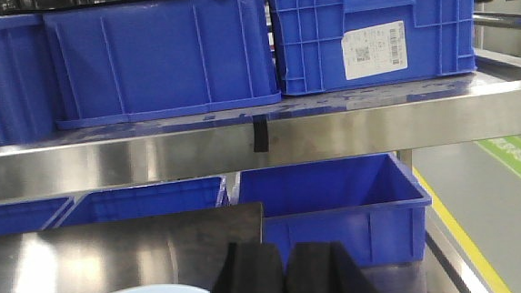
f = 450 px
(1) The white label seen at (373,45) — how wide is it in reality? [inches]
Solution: 3.8 inches
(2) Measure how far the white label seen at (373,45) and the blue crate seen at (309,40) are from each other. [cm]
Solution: 10.0 centimetres
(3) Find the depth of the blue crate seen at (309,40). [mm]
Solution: 697 millimetres
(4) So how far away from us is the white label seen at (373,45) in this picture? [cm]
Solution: 70.7 centimetres
